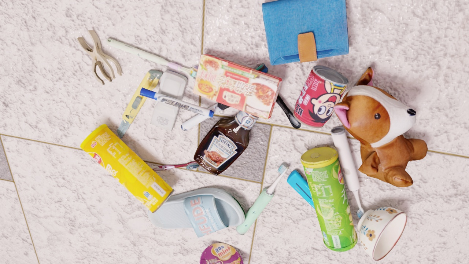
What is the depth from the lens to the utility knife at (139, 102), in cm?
70.1
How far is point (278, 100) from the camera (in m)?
0.616
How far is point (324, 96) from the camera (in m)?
0.555
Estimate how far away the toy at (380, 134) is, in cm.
57.0
